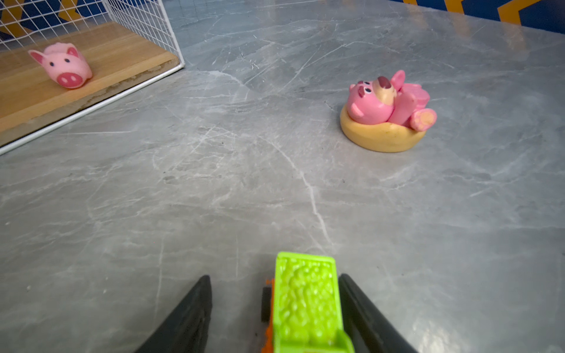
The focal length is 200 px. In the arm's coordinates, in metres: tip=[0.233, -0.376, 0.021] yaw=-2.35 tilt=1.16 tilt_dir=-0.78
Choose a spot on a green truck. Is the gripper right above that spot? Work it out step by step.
Green truck: at (305, 299)
Spot straight below the gripper: (273, 287)
Gap right in the image: about 0.012 m
Gap up in the image: about -0.008 m
Image right, in the arm's axes = (cos(yaw), sin(yaw)) = (cos(-2.35), sin(-2.35)) = (-0.703, -0.711)
Image up, in the arm's axes = (-sin(yaw), cos(yaw)) = (0.711, -0.703)
Move = gap right * image right + gap up * image up = 0.012 * (-0.703, -0.711) + (-0.008) * (0.711, -0.703) = (-0.014, -0.003) m
Goal = tip + move = (0.233, -0.376) + (-0.014, -0.003) = (0.219, -0.379) m
Length of the move = sqrt((-0.014)^2 + (-0.003)^2) = 0.014 m
Lined up (within 0.02 m)? 0.014 < 0.02, so yes
